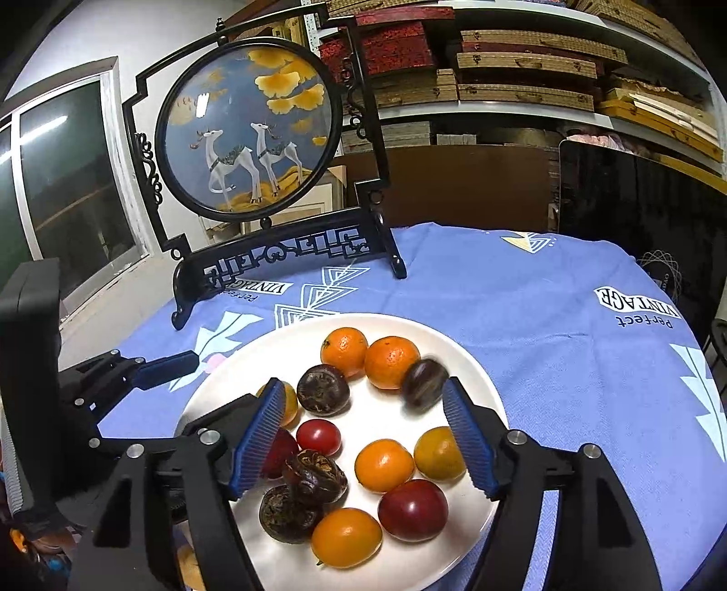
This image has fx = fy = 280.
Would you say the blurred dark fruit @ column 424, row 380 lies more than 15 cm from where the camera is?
yep
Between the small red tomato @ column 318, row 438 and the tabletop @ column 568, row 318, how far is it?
The distance is about 10.9 in.
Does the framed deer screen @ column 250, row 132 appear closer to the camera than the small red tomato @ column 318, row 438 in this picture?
nope
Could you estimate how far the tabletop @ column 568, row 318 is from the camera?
Roughly 9.8 in.
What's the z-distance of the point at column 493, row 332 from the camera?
Roughly 10.5 in from the viewpoint.
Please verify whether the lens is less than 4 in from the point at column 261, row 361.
nope
